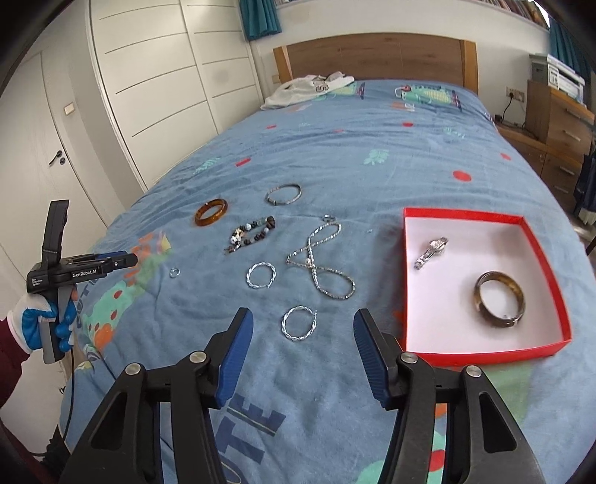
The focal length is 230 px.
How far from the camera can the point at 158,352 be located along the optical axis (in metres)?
0.241

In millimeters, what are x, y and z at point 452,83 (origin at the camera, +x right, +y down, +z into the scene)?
(1034, -1180, 996)

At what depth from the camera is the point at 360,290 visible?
9.74 inches

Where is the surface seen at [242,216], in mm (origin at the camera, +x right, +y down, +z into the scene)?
(-109, -67, 399)

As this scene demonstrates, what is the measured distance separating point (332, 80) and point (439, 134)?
0.922 metres

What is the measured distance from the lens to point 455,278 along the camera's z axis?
23.4cm

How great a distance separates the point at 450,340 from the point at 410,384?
176mm

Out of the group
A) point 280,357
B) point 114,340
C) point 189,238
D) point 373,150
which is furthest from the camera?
point 373,150

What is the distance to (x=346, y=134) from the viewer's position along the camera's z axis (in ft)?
1.973

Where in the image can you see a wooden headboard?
[372, 56]

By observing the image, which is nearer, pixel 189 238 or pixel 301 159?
pixel 189 238

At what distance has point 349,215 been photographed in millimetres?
344

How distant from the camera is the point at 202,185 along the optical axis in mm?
538

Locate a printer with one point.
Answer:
[559,75]

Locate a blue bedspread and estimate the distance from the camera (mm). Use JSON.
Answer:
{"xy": [372, 156], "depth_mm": 484}

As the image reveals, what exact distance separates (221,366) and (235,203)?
409 mm

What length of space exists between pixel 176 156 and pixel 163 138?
0.157 metres

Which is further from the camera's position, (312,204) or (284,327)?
(312,204)

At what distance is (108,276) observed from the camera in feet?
1.304

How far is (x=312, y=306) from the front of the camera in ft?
0.816
